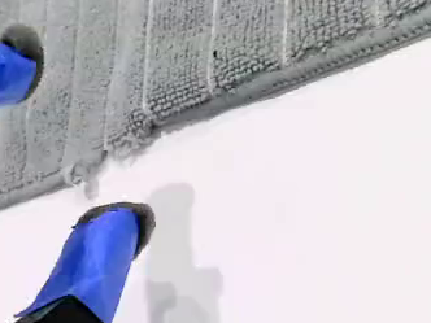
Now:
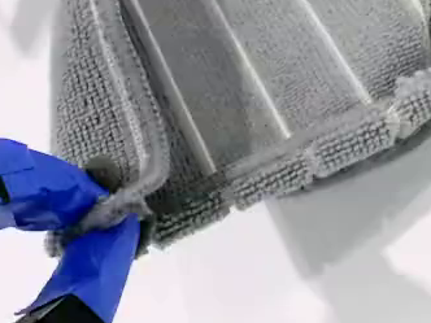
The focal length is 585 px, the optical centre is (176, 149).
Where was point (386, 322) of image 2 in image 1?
[19, 233]
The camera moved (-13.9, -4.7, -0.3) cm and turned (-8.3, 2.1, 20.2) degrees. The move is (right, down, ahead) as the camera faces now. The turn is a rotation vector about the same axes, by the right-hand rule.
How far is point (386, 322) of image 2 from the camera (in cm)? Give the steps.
In image 1: (19, 233)
Lens distortion: small
Corrected for the turn = (19, 233) rotated by (8.3, -2.1, -20.2) degrees = (23, 202)
Parallax in x = 23 - 386 = -363 px
Pixels from centre = 23 - 176 = -153 px
Depth = (focal length × move right - pixels from centre × move ahead) / parallax = (585 × (-13.9) - (-153) × (-0.3)) / (-363) = (-8131.5 - 45.9) / (-363) = -8177.4 / (-363) = 22.5 cm
